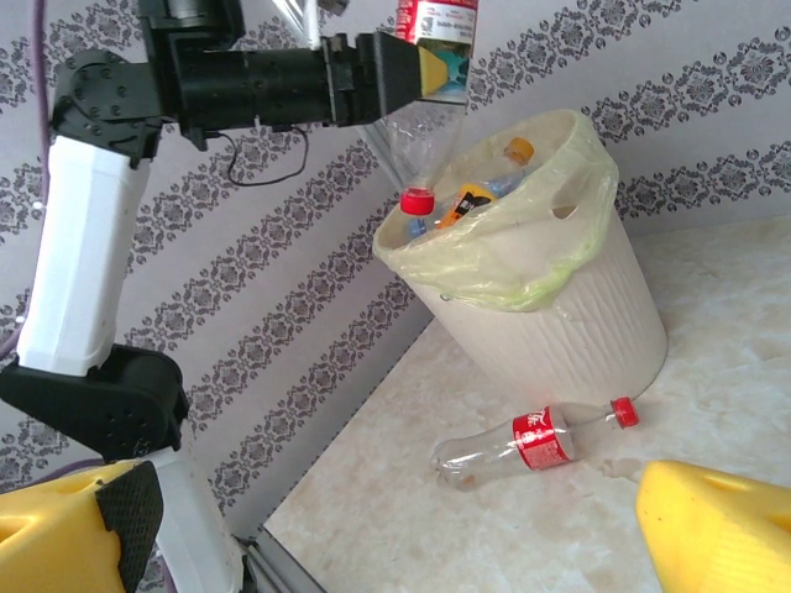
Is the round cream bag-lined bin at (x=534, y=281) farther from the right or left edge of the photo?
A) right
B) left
B
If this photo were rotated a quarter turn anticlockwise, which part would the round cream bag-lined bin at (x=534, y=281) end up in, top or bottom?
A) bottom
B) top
B
